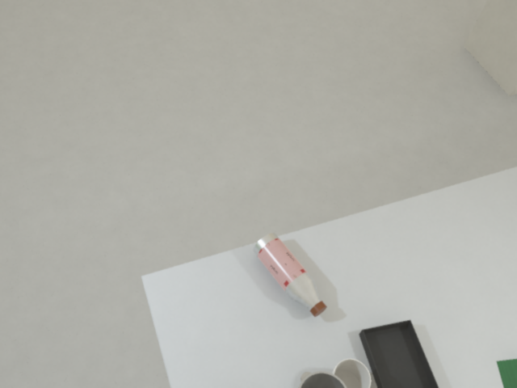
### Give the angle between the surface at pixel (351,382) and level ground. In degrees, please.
0

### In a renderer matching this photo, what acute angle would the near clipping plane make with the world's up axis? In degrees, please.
54

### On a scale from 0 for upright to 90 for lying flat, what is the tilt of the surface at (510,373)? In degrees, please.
61

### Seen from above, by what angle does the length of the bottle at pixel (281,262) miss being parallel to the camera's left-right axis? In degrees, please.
54

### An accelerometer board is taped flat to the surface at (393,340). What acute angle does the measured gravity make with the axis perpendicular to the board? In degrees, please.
0

